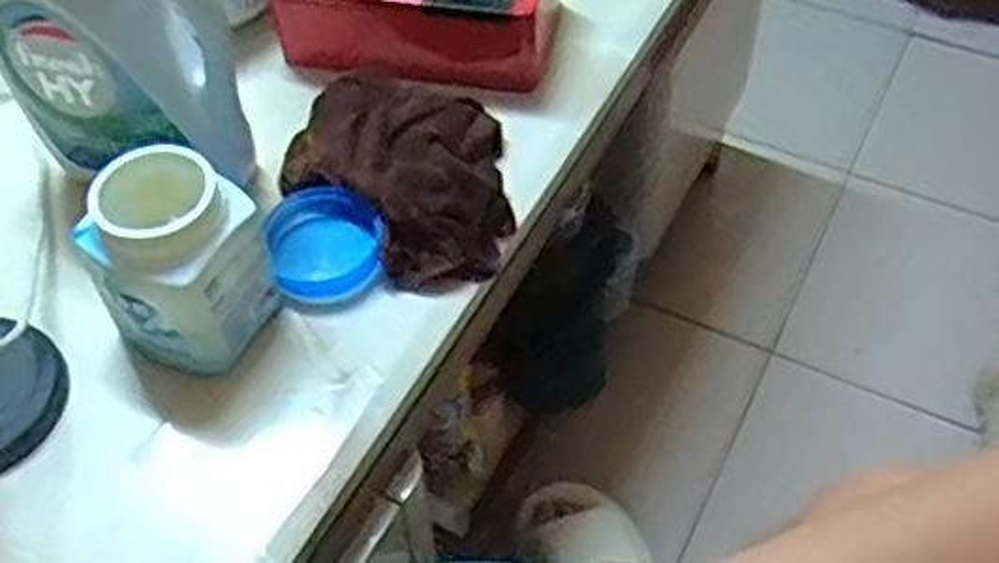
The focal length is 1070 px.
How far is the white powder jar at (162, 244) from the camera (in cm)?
62.5
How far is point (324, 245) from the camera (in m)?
0.68
